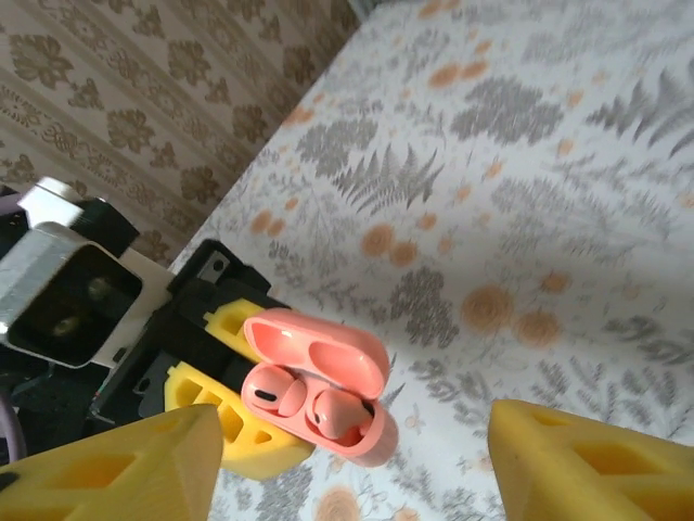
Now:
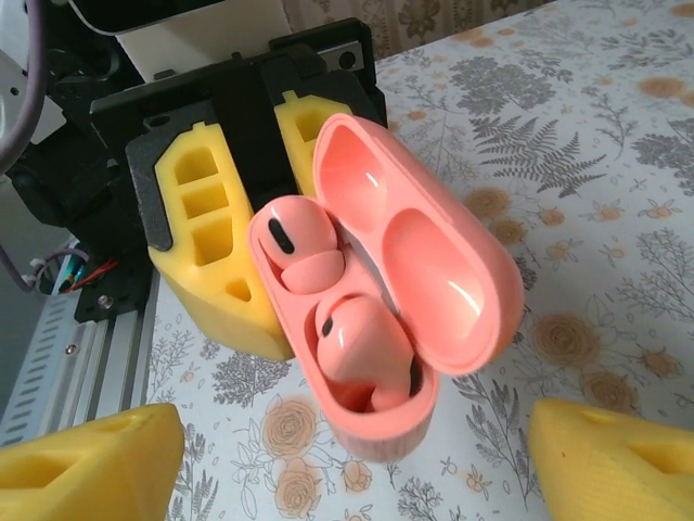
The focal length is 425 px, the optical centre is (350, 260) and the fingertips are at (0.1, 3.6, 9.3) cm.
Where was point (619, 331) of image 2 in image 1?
[517, 277]
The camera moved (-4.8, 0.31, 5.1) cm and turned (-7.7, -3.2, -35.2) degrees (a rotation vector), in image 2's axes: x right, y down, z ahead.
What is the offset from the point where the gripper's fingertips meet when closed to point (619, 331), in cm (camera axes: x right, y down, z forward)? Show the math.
In image 1: (517, 277)
Lens distortion: small
Without the rotation = (517, 277) rotated by (7.7, 3.2, 35.2) degrees = (517, 325)
Disparity in x = 517 - 619 = -102 px
Pixels from centre = 517 - 350 = 167 px
Depth = (focal length * move right - pixels from centre * move ahead) / disparity = (425 * (-4.8) - 167 * 5.1) / (-102) = (-2040 - 851.7) / (-102) = -2891.7 / (-102) = 28.3 cm
Right of the camera ~ 18.2 cm
Down from the camera ~ 4.8 cm
From the fingertips = (right, down, depth) - fingertips = (18.2, 4.8, 28.3) - (0.1, 3.6, 9.3) = (18.1, 1.2, 19.0) cm
If I closed now, would that point be between the fingertips? no
